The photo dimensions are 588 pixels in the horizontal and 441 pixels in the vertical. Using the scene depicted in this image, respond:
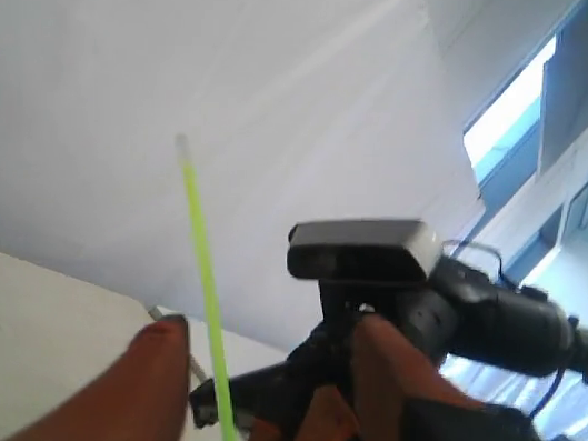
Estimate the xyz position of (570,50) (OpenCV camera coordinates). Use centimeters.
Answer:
(132.8, -82.0, 270.1)

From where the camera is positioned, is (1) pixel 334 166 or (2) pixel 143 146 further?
(1) pixel 334 166

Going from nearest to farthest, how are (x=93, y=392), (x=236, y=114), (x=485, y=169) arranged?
(x=93, y=392), (x=236, y=114), (x=485, y=169)

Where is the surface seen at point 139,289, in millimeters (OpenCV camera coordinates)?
(-350, 156, 1231)

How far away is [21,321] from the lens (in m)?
0.720

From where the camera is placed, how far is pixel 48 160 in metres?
0.913

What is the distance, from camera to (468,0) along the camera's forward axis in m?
1.782

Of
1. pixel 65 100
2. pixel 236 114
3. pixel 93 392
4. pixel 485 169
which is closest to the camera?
pixel 93 392

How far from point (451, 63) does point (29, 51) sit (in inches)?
58.53

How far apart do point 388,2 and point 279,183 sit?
0.493 metres

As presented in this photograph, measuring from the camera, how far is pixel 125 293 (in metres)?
1.209

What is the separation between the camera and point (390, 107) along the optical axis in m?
1.493

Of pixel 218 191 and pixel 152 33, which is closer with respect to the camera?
pixel 152 33

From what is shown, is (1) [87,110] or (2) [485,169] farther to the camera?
(2) [485,169]

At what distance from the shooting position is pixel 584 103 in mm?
3231

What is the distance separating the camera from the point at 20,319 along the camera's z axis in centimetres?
72.3

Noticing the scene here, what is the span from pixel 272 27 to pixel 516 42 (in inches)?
56.19

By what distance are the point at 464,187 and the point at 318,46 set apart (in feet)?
3.617

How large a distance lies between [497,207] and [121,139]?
9.295 ft

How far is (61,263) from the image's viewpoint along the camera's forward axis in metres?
1.053

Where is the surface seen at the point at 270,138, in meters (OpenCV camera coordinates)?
(-0.053, -0.187, 1.238)

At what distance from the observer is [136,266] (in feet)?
3.884

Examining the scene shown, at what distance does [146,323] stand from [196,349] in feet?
0.450
